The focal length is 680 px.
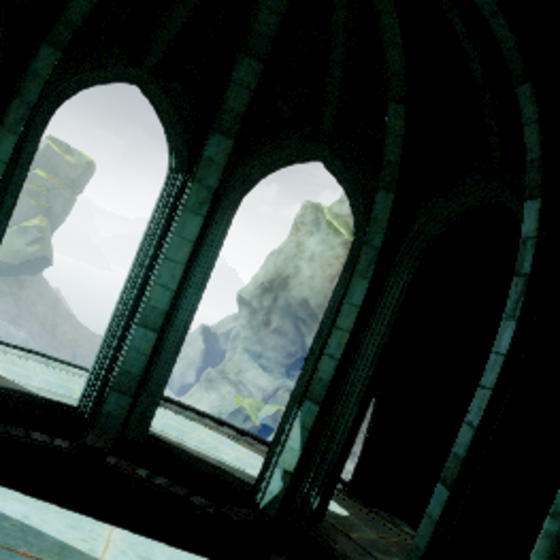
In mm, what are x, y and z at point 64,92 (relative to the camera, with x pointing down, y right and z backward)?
(-2920, -3423, -10882)

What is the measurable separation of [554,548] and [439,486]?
570cm

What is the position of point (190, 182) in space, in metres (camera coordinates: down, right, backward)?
(-1.60, -1.53, -11.53)

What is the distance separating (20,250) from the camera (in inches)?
2903

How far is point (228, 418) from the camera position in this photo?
46.1 m

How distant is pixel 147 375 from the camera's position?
38.4 feet

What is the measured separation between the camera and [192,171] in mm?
11582

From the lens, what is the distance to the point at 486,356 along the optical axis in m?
13.5

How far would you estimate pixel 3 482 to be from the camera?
46.6 feet

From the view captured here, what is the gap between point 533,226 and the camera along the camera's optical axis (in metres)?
7.90

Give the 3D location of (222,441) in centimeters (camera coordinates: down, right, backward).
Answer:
(342, -122, -1397)

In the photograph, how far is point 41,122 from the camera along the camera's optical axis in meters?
10.8

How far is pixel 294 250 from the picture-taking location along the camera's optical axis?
58682mm

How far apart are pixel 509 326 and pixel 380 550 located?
5.05 meters
